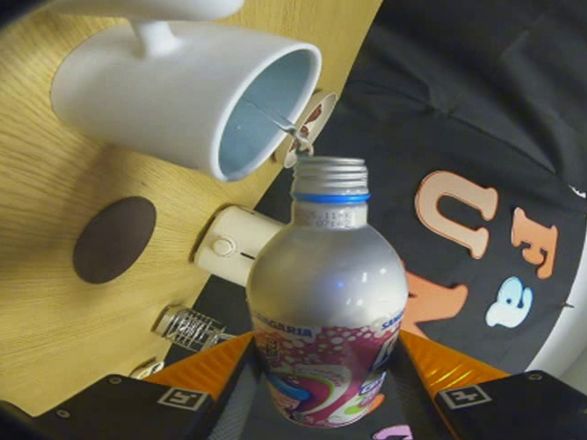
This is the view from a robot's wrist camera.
[request] To touch the small white cylinder @ (x=233, y=245), would the camera have to travel farther than the silver bottle @ (x=328, y=289) is from it?
[reply] yes
[request] Shifting my gaze from the silver bottle @ (x=328, y=289) to the white cup in this shot, do my eyes move left or right?
[reply] left
[request] Should the operator aim the camera further left or right to frame the dark round coaster @ (x=114, y=240) in the middle?
[reply] left
[request] Turned a quarter turn clockwise, would the silver bottle @ (x=328, y=289) sit above the white cup in the picture?
[reply] no
[request] Of the two sideways gaps around the dark round coaster @ (x=114, y=240), is the gap to the left border the smaller one?
[reply] yes
